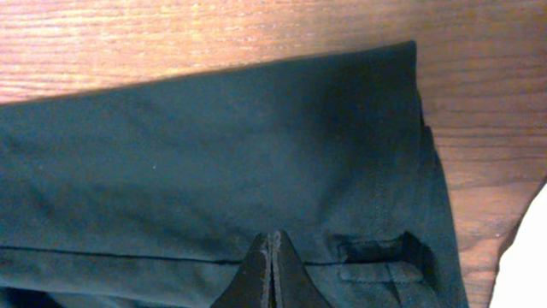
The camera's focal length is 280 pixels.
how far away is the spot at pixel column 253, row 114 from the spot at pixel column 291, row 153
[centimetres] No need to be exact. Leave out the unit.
4

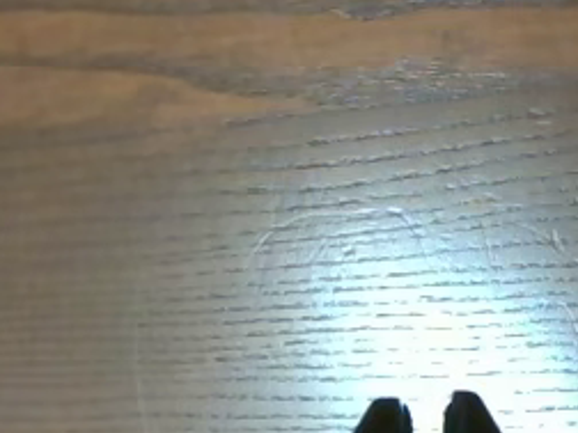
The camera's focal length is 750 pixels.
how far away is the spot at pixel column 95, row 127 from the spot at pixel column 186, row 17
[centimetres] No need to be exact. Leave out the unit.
4

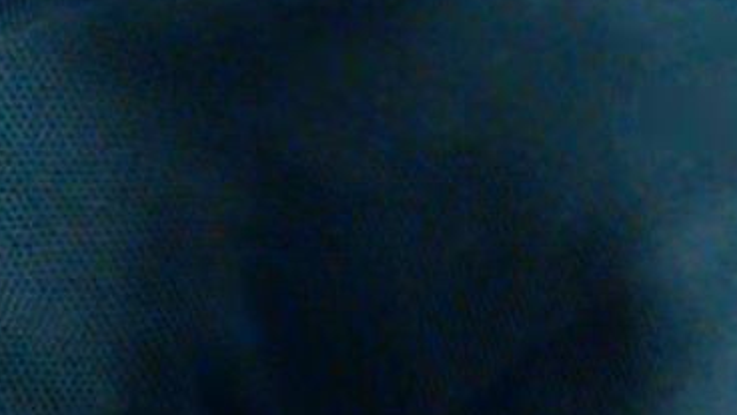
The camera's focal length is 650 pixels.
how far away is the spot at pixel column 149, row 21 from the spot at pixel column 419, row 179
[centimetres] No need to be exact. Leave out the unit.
5

